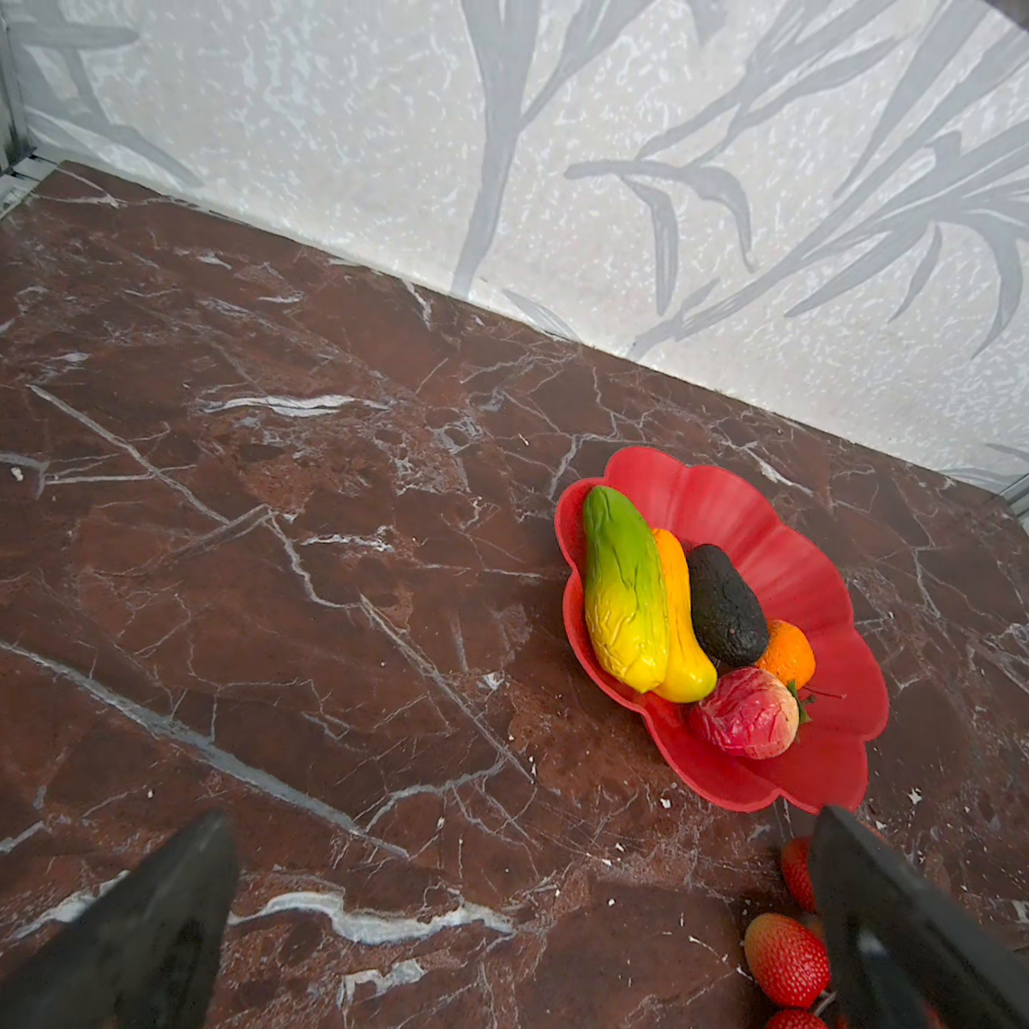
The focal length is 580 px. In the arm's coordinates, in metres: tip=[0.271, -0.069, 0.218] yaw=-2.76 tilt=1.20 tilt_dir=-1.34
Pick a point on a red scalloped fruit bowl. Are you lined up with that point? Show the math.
Red scalloped fruit bowl: at (699, 502)
Where the gripper would land if lowered straight down: (326, 967)
Gap right in the picture ≈ 0.229 m
Gap up in the picture ≈ 0.287 m
Picture right, in the arm's axes = (cos(yaw), sin(yaw)) = (cos(-2.76), sin(-2.76)) = (-0.928, -0.372)
Picture up, in the arm's axes = (-sin(yaw), cos(yaw)) = (0.372, -0.928)
Move = gap right × picture right + gap up × picture up = 0.229 × (-0.928, -0.372) + 0.287 × (0.372, -0.928) = (-0.106, -0.352) m
New position = tip + move = (0.271, -0.069) + (-0.106, -0.352) = (0.165, -0.421) m
Distance to move = √((-0.106)² + (-0.352)²) = 0.368 m
Lined up (within 0.02 m)? 0.368 ≥ 0.02, so no
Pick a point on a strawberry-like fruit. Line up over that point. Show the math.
Strawberry-like fruit: at (791, 863)
Where the gripper would land if lowered straight down: (326, 967)
Gap right in the picture ≈ 0.261 m
Gap up in the picture ≈ 0.052 m
Picture right, in the arm's axes = (cos(yaw), sin(yaw)) = (cos(-2.76), sin(-2.76)) = (-0.928, -0.372)
Picture up, in the arm's axes = (-sin(yaw), cos(yaw)) = (0.372, -0.928)
Move = gap right × picture right + gap up × picture up = 0.261 × (-0.928, -0.372) + 0.052 × (0.372, -0.928) = (-0.223, -0.145) m
New position = tip + move = (0.271, -0.069) + (-0.223, -0.145) = (0.048, -0.214) m
Distance to move = √((-0.223)² + (-0.145)²) = 0.266 m
Lined up before the move (within 0.02 m)? 0.266 ≥ 0.02, so no
